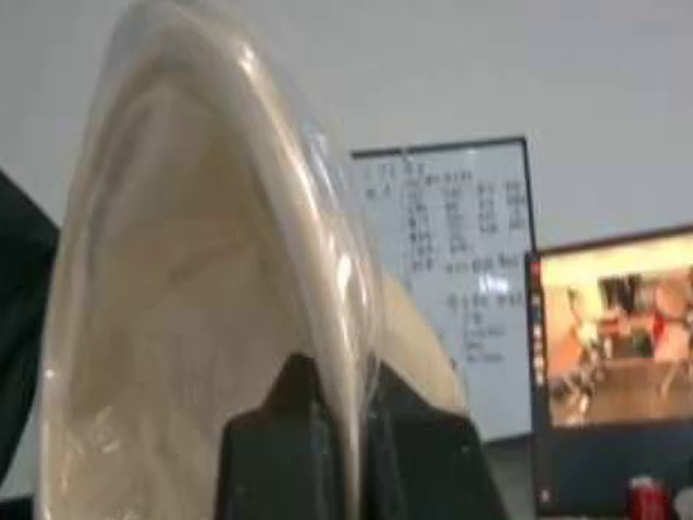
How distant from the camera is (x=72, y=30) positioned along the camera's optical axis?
2491 mm

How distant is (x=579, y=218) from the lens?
2890 mm

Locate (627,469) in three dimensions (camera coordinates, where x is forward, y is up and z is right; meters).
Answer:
(1.292, -0.275, 0.485)

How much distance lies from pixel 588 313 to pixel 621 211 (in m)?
1.741

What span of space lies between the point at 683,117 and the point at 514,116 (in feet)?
2.260

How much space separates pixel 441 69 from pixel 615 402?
1.656 metres

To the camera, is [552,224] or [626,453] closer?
[626,453]

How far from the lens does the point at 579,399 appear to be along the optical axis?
4.333 ft

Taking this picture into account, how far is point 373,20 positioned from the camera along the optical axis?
9.004 feet

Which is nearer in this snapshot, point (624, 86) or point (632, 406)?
point (632, 406)

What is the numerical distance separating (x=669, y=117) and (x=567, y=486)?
2.000 meters

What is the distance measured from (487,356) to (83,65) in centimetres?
165.2

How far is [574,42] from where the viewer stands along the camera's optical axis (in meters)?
2.915

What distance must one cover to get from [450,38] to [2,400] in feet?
6.640

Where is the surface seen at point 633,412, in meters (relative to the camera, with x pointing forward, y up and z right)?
(1.295, -0.200, 0.492)

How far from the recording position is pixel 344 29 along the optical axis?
2.718 meters

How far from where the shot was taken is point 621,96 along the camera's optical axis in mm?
2951

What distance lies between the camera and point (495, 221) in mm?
2784

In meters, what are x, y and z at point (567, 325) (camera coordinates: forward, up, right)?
(1.332, -0.090, 0.388)

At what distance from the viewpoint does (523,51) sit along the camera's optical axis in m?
2.869
